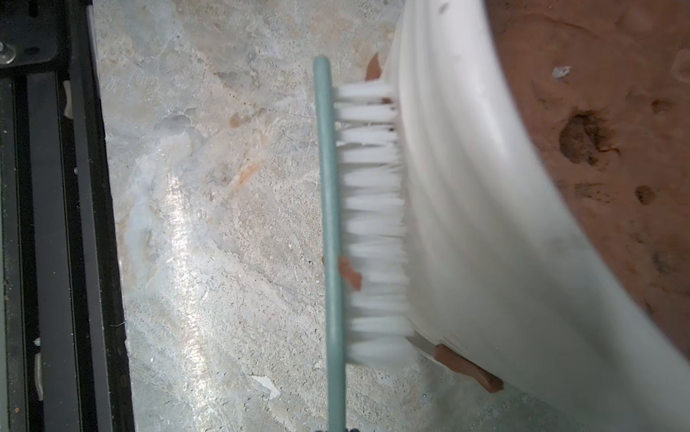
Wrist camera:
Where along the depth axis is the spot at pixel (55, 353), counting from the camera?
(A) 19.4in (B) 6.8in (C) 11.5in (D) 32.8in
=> (B)
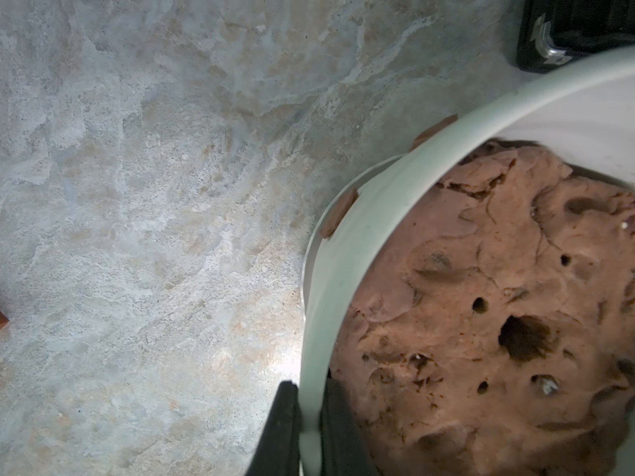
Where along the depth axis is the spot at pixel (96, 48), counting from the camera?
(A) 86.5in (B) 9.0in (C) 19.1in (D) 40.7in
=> (B)
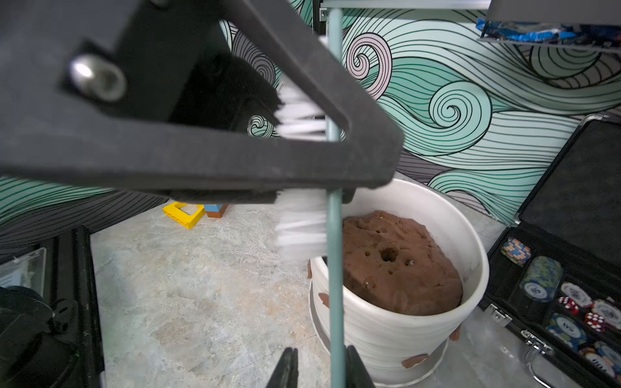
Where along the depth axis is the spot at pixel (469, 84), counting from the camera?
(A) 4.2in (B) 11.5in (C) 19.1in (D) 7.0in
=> (C)
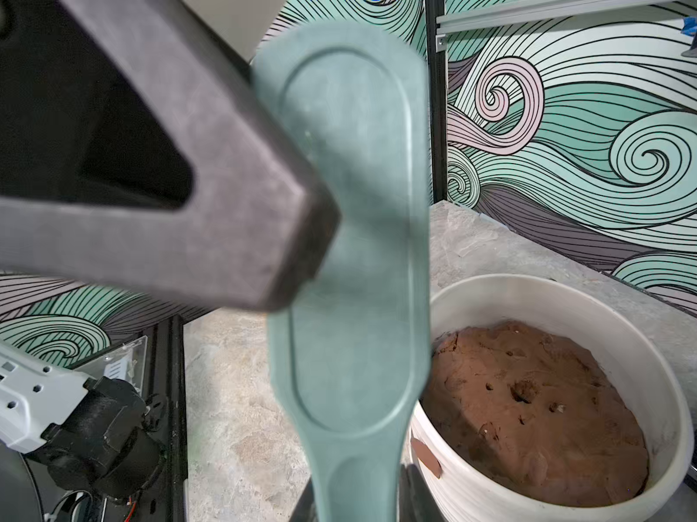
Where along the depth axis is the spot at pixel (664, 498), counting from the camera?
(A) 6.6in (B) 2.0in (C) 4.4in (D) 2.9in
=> (A)
